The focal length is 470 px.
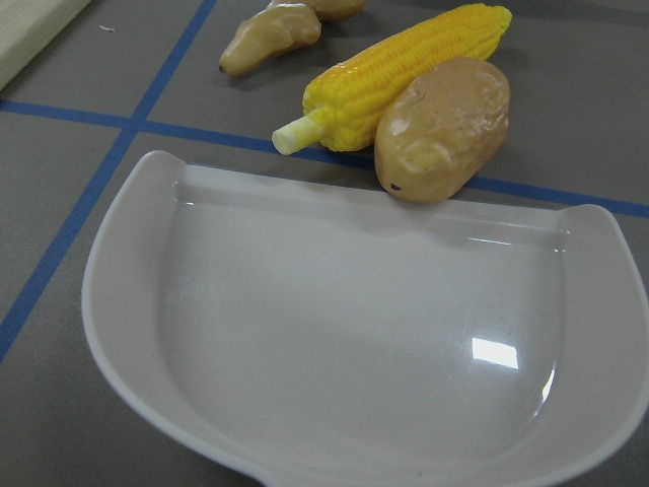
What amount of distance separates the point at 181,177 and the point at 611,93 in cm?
29.4

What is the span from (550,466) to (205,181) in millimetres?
208

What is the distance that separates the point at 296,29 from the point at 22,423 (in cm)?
27.3

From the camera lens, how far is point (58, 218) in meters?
0.249

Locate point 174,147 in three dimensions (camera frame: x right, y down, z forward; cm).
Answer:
(-9.0, -5.9, 28.2)

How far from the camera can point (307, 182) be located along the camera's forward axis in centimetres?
27.0

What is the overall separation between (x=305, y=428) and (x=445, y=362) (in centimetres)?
6.8

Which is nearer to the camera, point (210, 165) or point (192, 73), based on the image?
point (210, 165)

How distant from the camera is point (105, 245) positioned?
216 mm

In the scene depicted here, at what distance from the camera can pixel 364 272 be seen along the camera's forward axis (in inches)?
9.30

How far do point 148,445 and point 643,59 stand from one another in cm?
41.2

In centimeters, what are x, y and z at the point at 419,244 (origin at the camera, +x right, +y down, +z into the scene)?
(4.9, -0.1, 24.6)

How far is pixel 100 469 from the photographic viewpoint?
18.3cm

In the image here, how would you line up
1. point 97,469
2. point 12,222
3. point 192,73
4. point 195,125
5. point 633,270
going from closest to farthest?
point 97,469 → point 633,270 → point 12,222 → point 195,125 → point 192,73

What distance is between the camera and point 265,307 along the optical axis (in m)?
0.223

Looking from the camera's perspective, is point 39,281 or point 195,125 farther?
point 195,125

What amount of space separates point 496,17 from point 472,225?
0.156 meters

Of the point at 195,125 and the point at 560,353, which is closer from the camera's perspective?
the point at 560,353

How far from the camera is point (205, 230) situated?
0.247m

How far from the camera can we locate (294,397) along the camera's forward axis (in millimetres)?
201

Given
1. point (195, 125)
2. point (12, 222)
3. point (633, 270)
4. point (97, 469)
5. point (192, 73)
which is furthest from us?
point (192, 73)

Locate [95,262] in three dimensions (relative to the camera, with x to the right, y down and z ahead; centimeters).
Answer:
(-10.2, 0.7, 20.9)

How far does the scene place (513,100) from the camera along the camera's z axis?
0.317m
